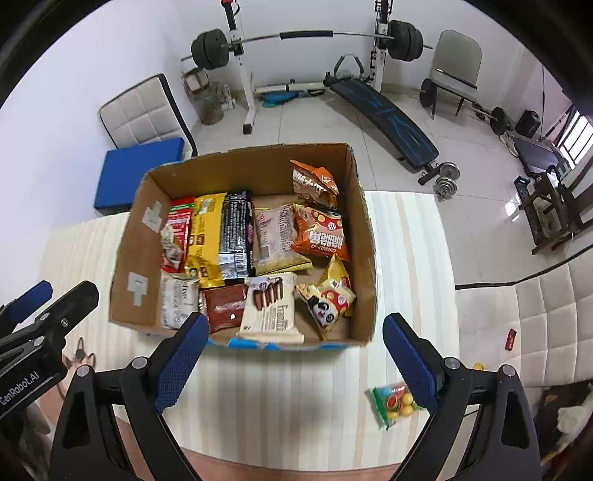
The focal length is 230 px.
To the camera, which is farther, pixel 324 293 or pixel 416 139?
pixel 416 139

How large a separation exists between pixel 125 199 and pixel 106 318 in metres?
0.587

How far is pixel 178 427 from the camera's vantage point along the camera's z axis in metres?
0.256

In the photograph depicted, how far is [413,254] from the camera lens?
328 mm

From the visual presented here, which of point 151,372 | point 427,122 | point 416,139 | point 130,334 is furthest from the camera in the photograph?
point 427,122

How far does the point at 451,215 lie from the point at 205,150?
5.585 ft

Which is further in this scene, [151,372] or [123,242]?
[123,242]

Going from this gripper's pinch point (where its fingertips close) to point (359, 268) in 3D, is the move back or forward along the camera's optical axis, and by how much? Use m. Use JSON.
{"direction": "forward", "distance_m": 0.136}

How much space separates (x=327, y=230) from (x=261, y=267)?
0.342ft

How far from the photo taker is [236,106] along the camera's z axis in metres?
1.686

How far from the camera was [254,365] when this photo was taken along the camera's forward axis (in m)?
0.294

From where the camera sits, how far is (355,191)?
0.889 ft

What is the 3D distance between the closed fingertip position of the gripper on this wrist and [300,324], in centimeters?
18.1

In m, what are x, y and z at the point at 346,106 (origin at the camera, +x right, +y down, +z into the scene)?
(0.407, -1.144, 1.524)

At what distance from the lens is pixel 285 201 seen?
37.3 cm

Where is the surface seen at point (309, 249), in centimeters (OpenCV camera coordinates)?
(1.9, -0.1, 29.3)

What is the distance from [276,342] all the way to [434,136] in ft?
5.964

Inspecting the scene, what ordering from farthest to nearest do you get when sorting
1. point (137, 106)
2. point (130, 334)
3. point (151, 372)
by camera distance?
point (137, 106), point (130, 334), point (151, 372)

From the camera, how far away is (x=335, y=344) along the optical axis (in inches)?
7.55

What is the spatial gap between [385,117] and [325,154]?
127.7 centimetres

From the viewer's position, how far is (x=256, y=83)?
153.5 cm

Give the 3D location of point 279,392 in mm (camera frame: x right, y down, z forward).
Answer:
(-21, 199, 276)

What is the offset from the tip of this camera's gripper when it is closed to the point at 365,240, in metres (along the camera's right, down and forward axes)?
(0.076, -0.047, 0.114)

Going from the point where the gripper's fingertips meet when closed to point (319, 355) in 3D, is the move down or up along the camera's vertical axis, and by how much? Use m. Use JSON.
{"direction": "down", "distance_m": 0.108}

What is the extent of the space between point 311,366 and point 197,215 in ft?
0.935

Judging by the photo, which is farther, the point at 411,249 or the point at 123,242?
the point at 411,249

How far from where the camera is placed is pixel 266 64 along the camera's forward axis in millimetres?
1363
